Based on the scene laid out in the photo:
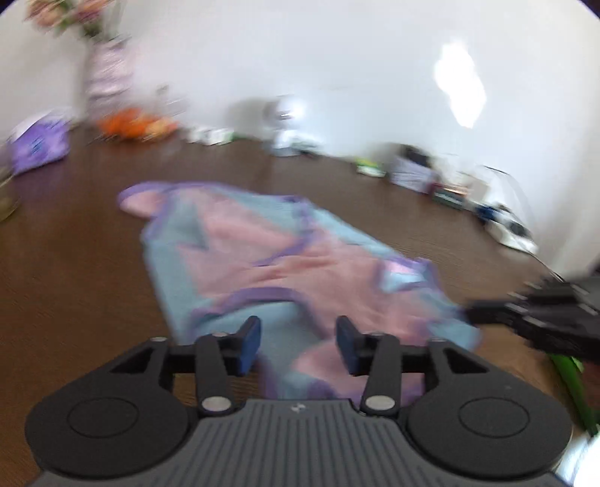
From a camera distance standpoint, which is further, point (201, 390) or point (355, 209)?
point (355, 209)

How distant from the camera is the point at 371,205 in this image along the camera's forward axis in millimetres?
478

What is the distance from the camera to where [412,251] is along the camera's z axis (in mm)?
388

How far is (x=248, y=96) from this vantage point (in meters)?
0.628

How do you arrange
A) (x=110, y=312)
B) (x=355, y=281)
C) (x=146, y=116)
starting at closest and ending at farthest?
(x=110, y=312), (x=355, y=281), (x=146, y=116)

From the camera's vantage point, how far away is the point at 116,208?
11.56 inches

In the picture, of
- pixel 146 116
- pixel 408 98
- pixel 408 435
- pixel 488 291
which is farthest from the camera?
pixel 408 98

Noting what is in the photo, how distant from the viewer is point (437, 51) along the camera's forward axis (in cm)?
50.1

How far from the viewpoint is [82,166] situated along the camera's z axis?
35.5 cm

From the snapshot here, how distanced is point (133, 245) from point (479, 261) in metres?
0.526

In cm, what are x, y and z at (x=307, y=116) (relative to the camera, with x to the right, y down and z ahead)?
(1.6, -34.5, 64.9)

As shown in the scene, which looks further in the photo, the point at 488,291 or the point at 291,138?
the point at 291,138

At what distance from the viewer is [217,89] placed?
619mm

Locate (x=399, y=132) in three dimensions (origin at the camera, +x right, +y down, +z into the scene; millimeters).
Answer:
(253, -312, 645)

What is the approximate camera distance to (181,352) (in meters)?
0.085

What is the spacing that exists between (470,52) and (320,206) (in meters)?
0.604

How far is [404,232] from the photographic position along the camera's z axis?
428 millimetres

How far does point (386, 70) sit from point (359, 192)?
35.2cm

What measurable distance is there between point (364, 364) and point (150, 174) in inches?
16.54

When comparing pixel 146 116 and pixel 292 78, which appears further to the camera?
pixel 292 78

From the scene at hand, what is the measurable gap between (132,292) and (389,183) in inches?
22.63

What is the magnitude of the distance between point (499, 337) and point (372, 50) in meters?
0.653

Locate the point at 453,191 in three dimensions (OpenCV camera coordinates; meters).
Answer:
(0.385, -0.155, 0.622)
